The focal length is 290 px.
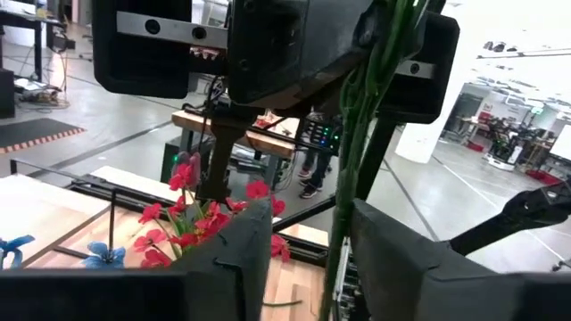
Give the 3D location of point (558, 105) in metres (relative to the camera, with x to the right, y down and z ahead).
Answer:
(4.340, -0.915, 4.571)

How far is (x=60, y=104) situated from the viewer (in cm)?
357.6

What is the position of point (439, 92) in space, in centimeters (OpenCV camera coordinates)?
(9.3, -4.3, 17.5)

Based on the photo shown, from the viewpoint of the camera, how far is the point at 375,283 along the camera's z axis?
0.080m

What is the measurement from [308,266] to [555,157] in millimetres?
5880

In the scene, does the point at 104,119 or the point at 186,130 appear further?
the point at 104,119

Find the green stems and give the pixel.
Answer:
(343, 178)

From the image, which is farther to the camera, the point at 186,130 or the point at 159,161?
the point at 159,161

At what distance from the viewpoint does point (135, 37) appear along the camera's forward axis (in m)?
0.129

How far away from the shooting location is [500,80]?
15.851ft

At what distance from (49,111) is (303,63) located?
14.015ft

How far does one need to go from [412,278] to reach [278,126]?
2.036m

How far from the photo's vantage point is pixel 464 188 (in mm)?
4863

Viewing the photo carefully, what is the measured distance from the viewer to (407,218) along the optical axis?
3213mm

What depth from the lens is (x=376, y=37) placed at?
82mm

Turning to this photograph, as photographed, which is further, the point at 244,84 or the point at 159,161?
the point at 159,161

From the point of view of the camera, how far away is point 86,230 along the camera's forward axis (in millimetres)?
663

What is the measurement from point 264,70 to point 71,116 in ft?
13.560
